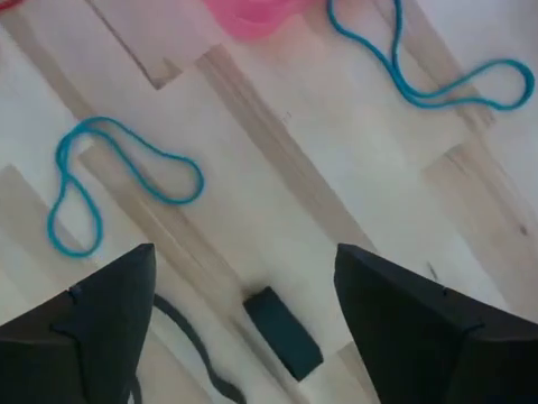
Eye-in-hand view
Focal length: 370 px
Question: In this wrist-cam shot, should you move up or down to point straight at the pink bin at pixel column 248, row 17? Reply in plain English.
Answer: As shown by the wrist cam, the gripper reaches the pink bin at pixel column 248, row 17 in aim by moving up.

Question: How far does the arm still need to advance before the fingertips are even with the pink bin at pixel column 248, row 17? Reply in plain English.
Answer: Only counting the approach direction, the pink bin at pixel column 248, row 17 is forward of the fingertip plane by 127 millimeters.

